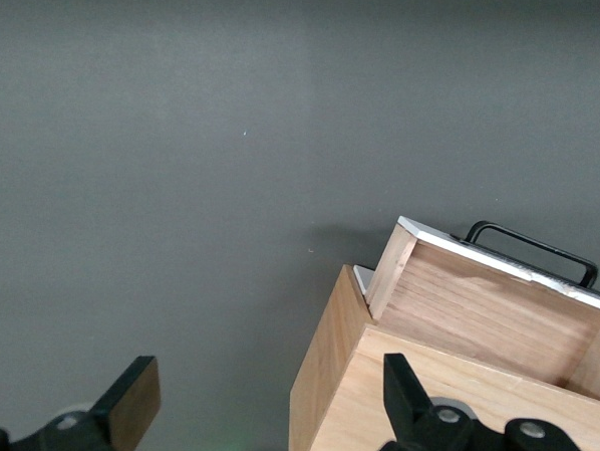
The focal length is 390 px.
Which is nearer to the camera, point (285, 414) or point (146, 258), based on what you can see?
point (146, 258)

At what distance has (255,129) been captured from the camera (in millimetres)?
572

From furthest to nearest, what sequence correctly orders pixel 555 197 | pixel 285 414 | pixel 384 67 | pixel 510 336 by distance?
1. pixel 285 414
2. pixel 555 197
3. pixel 384 67
4. pixel 510 336

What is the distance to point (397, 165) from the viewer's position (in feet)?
1.93

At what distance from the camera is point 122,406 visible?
4.65 inches

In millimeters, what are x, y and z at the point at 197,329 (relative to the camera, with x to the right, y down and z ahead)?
(-173, 175, 647)

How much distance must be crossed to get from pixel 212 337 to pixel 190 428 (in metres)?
0.19

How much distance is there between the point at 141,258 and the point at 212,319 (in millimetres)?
151

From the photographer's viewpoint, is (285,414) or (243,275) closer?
(243,275)

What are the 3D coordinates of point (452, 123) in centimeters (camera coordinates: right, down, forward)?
(22.3, -15.0, 57.3)

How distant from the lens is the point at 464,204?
1.975ft

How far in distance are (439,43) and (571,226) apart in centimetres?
35.0

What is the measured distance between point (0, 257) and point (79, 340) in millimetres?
182

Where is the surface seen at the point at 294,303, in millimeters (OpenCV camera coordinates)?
(-9, 129, 638)

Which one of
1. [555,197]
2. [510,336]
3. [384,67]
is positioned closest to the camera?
[510,336]

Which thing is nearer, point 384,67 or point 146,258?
point 384,67

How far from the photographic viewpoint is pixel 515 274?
0.43 meters

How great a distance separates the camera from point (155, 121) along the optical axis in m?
0.57

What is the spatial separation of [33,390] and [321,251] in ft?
1.86

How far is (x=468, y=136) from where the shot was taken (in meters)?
0.58

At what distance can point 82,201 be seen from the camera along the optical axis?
1.953 feet

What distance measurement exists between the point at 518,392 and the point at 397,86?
42.1 cm

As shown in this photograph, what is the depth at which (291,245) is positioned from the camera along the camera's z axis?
615mm
